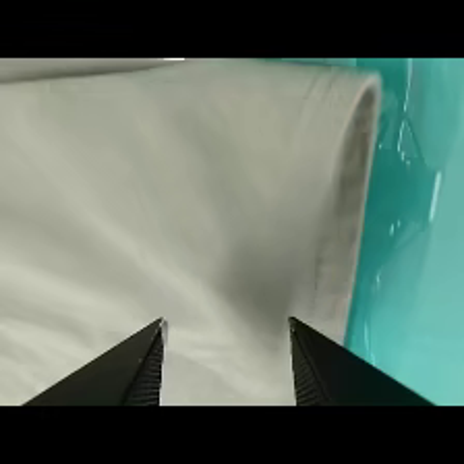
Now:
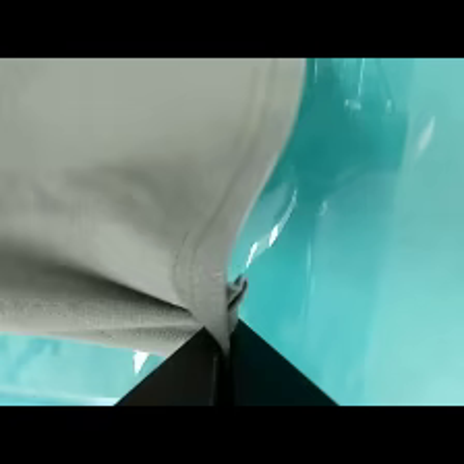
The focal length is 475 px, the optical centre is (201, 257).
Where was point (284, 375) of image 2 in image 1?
on the gripper
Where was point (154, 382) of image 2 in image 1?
on the gripper
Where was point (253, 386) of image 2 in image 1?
on the gripper
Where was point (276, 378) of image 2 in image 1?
on the gripper
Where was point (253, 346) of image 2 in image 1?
on the gripper
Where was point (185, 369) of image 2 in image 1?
on the gripper
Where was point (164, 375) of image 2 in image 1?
on the gripper
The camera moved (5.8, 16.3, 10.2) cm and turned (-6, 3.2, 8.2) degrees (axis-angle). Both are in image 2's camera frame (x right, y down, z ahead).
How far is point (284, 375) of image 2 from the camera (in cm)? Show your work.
Match in image 1: it moves with the camera, so can't triangulate
Estimated depth ≈ 14.1 cm
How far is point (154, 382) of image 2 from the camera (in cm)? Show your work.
Match in image 1: it moves with the camera, so can't triangulate
Estimated depth ≈ 13.8 cm
